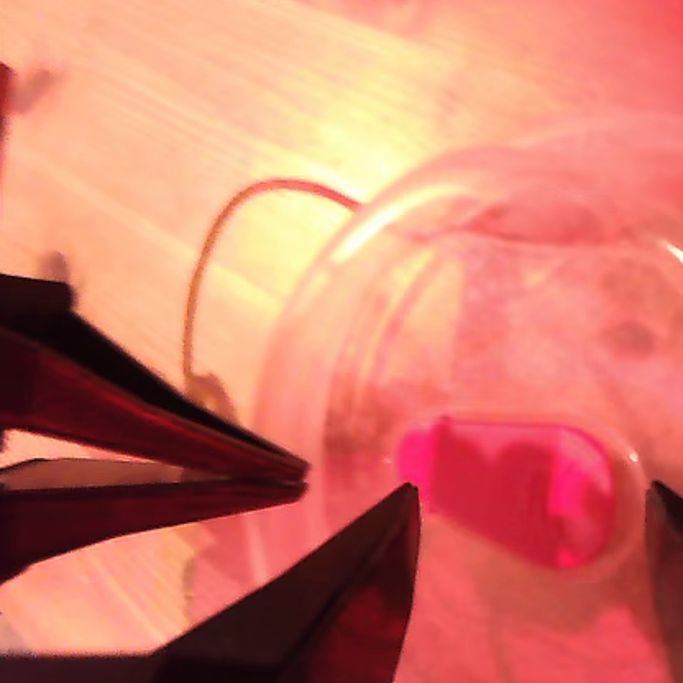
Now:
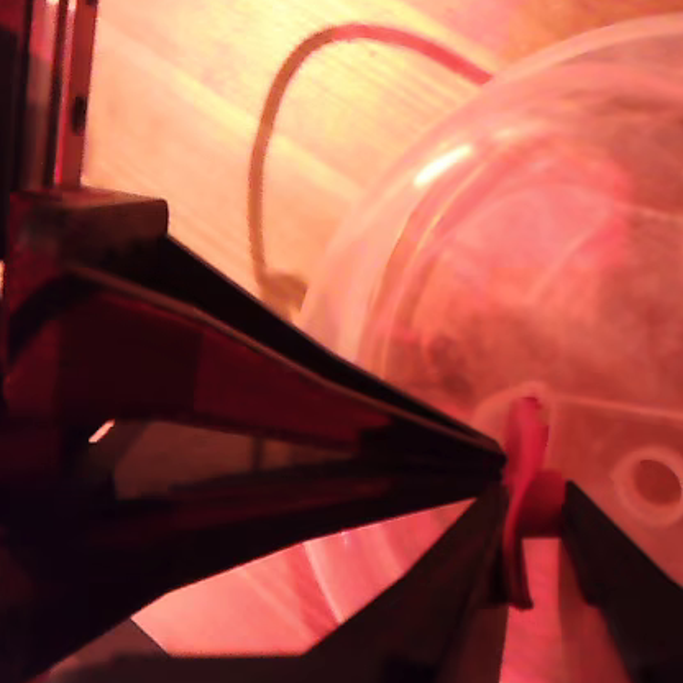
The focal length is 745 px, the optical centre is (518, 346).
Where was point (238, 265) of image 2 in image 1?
[172, 362]
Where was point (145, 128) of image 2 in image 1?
[117, 266]
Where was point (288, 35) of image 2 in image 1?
[221, 187]
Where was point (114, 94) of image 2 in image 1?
[97, 241]
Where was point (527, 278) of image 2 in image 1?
[395, 358]
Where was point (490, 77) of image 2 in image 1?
[366, 207]
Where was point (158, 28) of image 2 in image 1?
[133, 190]
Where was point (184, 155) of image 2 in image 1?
[144, 283]
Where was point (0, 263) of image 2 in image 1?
out of view
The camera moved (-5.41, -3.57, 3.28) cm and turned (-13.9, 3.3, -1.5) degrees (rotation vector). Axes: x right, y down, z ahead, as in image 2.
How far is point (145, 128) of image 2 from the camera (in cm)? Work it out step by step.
Match in image 1: (117, 266)
Lens distortion: small
With the camera's turn undone = (117, 266) rotated by (13.9, -3.3, 1.5) degrees = (38, 56)
Disparity in x = 38 - 145 = -107 px
Pixels from centre = 38 - 518 = -480 px
Depth = (focal length × move right - pixels from centre × move ahead) / disparity = (745 × (-5.41) - (-480) × 3.28) / (-107) = (-4030.45 - (-1574.4)) / (-107) = -2456.05 / (-107) = 23.0 cm
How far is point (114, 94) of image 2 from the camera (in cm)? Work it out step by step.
Match in image 1: (97, 241)
Lens distortion: small
With the camera's turn undone = (97, 241) rotated by (13.9, -3.3, 1.5) degrees = (11, 25)
Disparity in x = 11 - 114 = -103 px
Pixels from centre = 11 - 518 = -507 px
Depth = (focal length × move right - pixels from centre × move ahead) / disparity = (745 × (-5.41) - (-507) × 3.28) / (-103) = (-4030.45 - (-1662.96)) / (-103) = -2367.49 / (-103) = 23.0 cm
